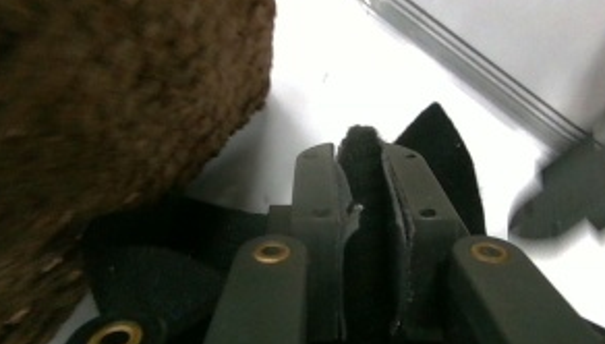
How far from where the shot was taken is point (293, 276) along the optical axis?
6.6 cm

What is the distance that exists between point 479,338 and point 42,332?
123 mm

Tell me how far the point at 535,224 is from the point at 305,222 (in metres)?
0.110

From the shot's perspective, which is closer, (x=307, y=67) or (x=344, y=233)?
(x=344, y=233)

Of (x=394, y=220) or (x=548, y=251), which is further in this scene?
(x=548, y=251)

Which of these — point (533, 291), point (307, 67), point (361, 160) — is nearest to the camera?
point (533, 291)

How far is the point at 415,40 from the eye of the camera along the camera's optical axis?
0.596 feet

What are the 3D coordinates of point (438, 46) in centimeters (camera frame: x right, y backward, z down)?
(5.6, -18.2, -5.2)

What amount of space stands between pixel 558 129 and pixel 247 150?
0.124m

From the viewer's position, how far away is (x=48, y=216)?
0.095 meters

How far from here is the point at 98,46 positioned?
0.214 feet

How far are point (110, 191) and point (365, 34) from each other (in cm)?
11.8

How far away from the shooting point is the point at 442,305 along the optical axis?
0.078 meters

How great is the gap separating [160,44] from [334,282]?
0.053 metres

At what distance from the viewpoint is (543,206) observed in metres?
0.153

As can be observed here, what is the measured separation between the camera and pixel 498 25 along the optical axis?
0.188 meters

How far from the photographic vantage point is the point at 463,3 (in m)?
0.189

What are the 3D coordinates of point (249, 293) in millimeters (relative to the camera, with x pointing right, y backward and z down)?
(-7, -63, 17)

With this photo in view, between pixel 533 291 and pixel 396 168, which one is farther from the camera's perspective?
pixel 396 168

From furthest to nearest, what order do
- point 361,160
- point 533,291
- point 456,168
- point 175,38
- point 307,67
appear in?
point 307,67 → point 456,168 → point 361,160 → point 175,38 → point 533,291

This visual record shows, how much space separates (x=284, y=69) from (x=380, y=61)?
39 mm

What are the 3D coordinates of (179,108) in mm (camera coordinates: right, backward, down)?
(-31, -113, -16)

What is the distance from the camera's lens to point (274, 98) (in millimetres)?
170
